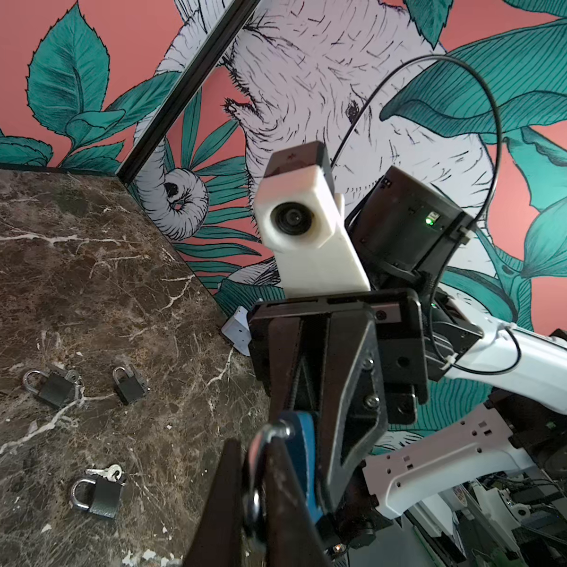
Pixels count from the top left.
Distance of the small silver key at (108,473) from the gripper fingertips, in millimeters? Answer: ~353 mm
